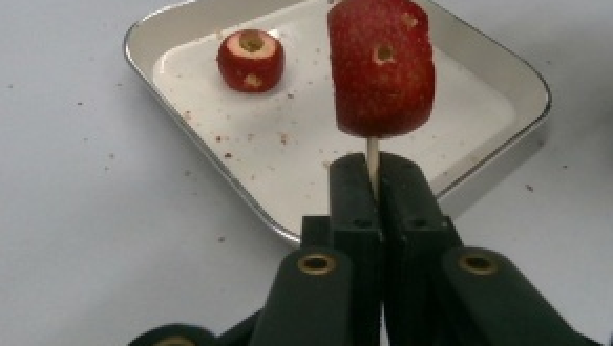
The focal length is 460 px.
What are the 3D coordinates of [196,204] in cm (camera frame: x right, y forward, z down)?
(-4.0, 16.9, 1.1)

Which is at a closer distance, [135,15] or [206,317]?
[206,317]

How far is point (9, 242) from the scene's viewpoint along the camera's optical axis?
154 millimetres

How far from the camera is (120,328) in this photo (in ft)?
0.455

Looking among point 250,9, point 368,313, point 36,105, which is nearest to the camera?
point 368,313

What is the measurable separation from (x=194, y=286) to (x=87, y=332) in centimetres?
3.3

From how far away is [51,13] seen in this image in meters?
0.235

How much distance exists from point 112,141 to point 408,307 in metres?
0.150

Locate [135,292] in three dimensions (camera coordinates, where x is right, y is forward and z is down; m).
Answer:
(-0.054, 0.146, 0.038)

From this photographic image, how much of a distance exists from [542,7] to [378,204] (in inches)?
10.34

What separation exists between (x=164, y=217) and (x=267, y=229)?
0.121 feet

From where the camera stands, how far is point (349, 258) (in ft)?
0.231

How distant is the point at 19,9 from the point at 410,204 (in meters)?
0.243

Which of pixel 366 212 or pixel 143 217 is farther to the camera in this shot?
pixel 143 217

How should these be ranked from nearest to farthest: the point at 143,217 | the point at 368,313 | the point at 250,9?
the point at 368,313
the point at 143,217
the point at 250,9

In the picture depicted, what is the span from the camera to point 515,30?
264mm

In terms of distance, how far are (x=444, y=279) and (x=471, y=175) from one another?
10.6 centimetres

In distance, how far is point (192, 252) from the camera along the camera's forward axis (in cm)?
15.6

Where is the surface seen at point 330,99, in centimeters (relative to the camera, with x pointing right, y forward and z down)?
(1.1, 20.6, -3.3)

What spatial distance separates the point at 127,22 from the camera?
236 millimetres

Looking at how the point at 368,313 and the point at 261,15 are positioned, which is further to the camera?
the point at 261,15

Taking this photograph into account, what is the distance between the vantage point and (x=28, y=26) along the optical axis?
227 mm

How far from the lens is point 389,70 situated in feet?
0.255
